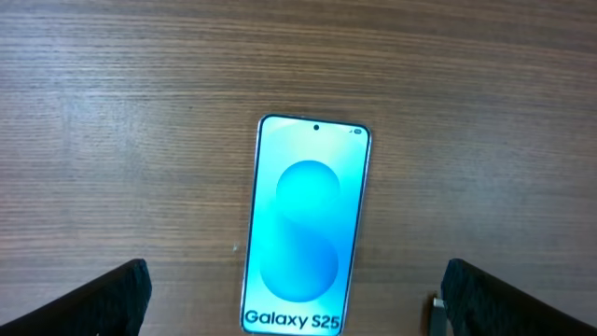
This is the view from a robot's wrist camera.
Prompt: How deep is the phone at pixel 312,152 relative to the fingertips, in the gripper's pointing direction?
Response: 0.103 metres

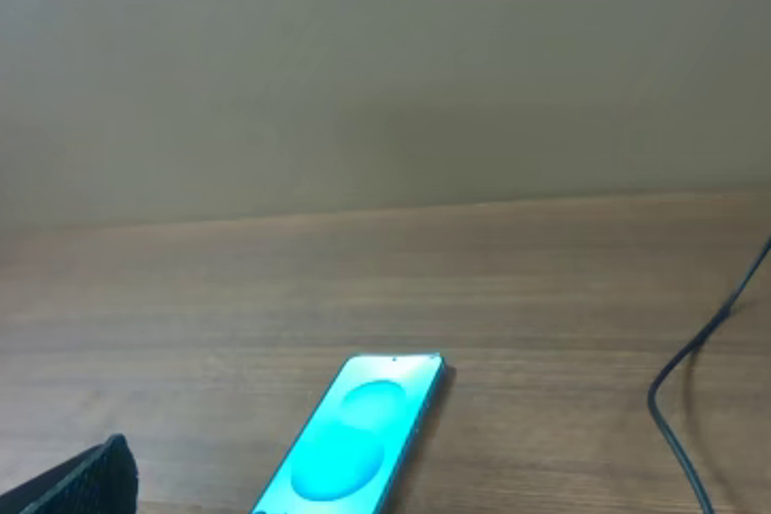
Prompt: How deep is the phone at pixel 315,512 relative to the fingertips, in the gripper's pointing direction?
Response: 0.173 metres

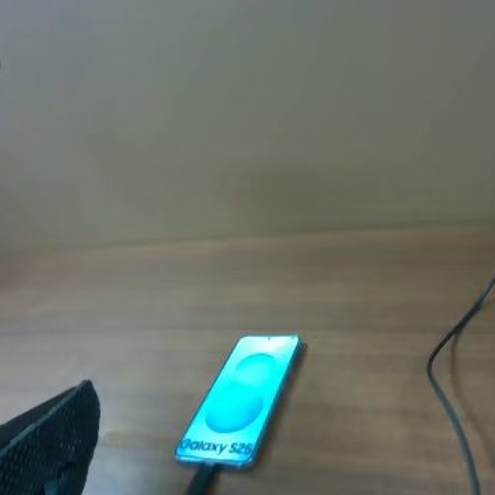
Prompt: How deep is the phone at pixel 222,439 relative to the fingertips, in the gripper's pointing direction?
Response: 0.182 metres

